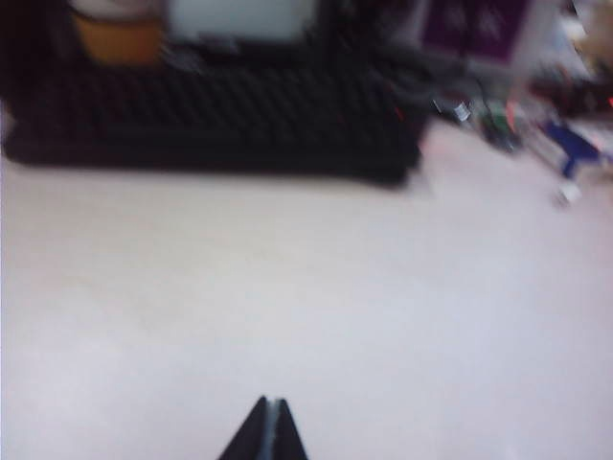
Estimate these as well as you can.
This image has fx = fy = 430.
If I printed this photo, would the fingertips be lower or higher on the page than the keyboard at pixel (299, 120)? In the photo, the fingertips appear lower than the keyboard at pixel (299, 120).
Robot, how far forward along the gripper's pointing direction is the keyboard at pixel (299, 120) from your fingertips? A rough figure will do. Estimated 0.33 m.
